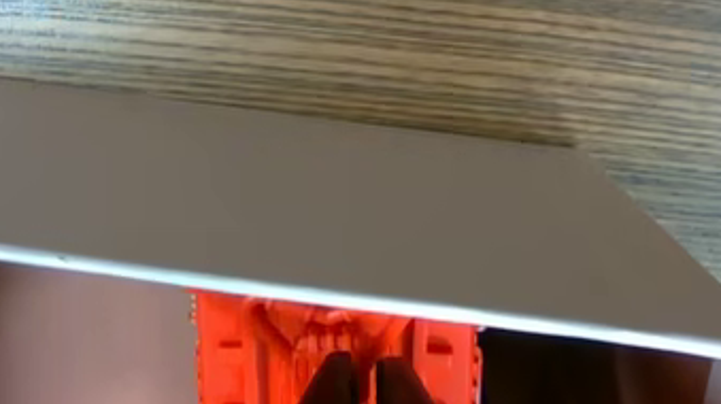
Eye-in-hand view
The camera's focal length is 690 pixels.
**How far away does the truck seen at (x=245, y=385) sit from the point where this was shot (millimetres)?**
115

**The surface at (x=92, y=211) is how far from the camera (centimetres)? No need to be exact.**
10

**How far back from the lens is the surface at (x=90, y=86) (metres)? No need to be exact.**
0.17

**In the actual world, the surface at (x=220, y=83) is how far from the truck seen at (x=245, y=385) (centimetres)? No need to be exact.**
8

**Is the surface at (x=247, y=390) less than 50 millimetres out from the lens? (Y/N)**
N.

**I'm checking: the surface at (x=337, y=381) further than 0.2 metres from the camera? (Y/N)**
N.

